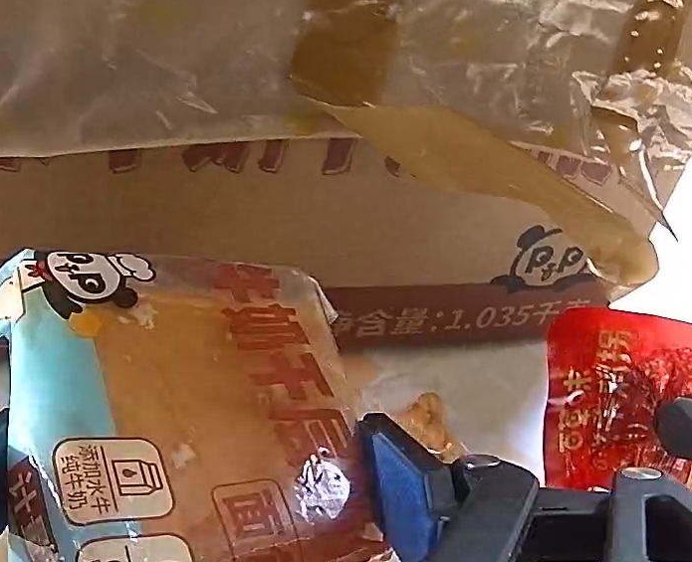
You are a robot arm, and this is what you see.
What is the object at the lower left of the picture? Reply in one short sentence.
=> It is a packaged bread or pastry in a clear wrapper with a cartoon panda on it.
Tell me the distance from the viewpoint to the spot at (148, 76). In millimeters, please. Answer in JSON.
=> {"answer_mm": 180}
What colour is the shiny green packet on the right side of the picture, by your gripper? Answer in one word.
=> Red.
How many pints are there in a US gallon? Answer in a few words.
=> Eight pints.
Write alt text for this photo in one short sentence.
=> A gripper beside a panda-branded snack pack, with a shiny packet and a cardboard box nearby.
